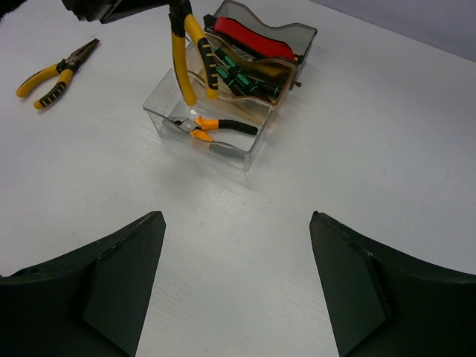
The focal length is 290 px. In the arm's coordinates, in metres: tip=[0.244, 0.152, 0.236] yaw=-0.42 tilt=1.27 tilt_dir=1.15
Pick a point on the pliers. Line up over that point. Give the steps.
Pliers: pixel (184, 22)
Spot straight below the gripper: (236, 270)
Offset right in the image: about -0.052 m
Offset up in the image: about 0.220 m
Image right, in the arm's axes = (cos(yaw), sin(yaw)) = (cos(-0.42), sin(-0.42)) = (0.913, -0.408)
Image up, in the arm's axes = (-sin(yaw), cos(yaw)) = (0.408, 0.913)
Move = offset right * image right + offset up * image up = -0.052 * (0.913, -0.408) + 0.220 * (0.408, 0.913) = (0.042, 0.222) m
Goal = tip + move = (0.244, 0.152) + (0.042, 0.222) = (0.286, 0.374) m
Distance to move = sqrt(0.042^2 + 0.222^2) = 0.226 m
Already lined up (within 0.02 m)? 0.226 >= 0.02, so no
